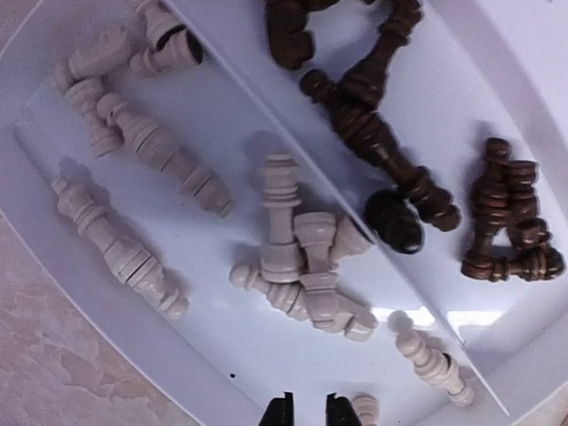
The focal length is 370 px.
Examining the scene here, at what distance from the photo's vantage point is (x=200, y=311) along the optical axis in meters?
0.164

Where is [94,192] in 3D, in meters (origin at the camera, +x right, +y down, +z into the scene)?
(-0.086, -0.010, 0.154)

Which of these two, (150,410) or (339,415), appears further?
(150,410)

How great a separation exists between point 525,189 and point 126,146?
0.532 ft

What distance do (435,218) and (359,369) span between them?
82mm

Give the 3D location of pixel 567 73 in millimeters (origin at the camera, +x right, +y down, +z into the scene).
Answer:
(128, -66, 128)

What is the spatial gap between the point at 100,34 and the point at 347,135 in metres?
0.113

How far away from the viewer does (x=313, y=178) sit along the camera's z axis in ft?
0.476

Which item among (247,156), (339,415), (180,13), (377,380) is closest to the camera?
(339,415)

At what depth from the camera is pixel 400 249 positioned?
136 mm

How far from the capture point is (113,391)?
0.595 feet

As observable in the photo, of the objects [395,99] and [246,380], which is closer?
[395,99]

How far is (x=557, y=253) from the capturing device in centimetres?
13.5

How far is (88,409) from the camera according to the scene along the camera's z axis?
0.616 feet

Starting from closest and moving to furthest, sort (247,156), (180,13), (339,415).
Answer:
(339,415), (180,13), (247,156)

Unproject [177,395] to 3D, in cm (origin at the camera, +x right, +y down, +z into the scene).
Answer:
(-4.7, 7.8, 14.3)

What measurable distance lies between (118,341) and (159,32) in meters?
0.123

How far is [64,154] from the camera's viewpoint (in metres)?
0.151

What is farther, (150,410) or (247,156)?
(150,410)

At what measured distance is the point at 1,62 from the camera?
11.1cm

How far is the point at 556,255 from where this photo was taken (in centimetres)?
13.4

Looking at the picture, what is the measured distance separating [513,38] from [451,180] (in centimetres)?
7.1
